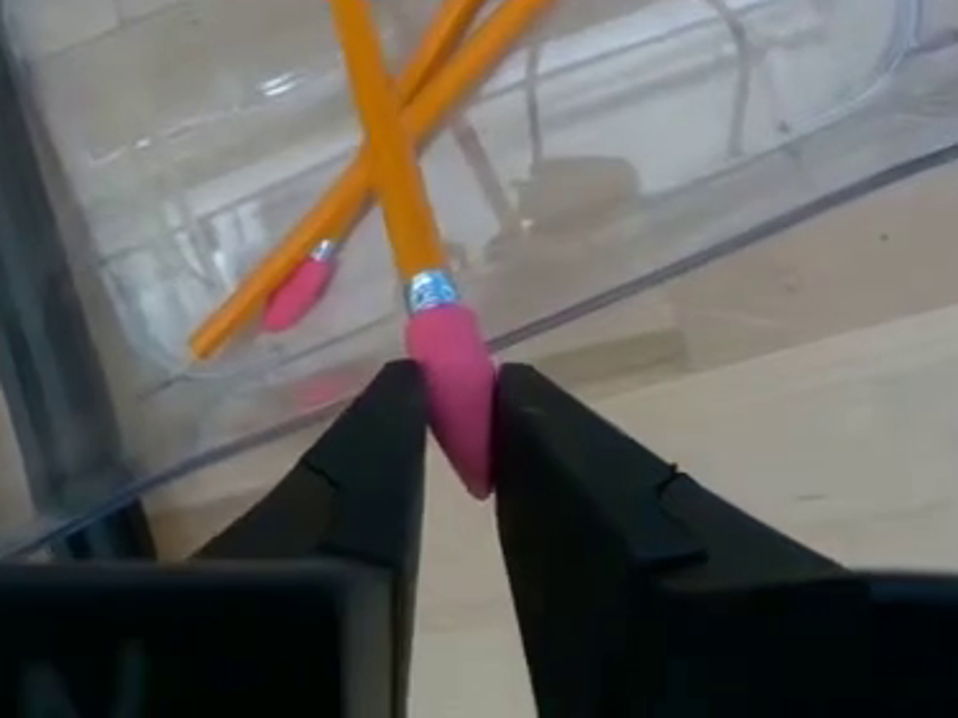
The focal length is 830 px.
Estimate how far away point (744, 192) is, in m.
0.209
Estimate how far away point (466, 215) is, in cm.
22.6
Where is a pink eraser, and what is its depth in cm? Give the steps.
Pixel: (292, 300)
Endpoints: (265, 328), (331, 262)
Span in the image = √((331 − 265)² + (328 − 262)²) = 93 px
Real span ≈ 2.8 cm
Distance = focal length × real span ÷ span in the image = 830 × 2.8 ÷ 93 = 25.0 cm
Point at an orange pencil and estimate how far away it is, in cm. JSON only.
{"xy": [458, 364], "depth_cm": 10.1}
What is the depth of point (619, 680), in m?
0.062
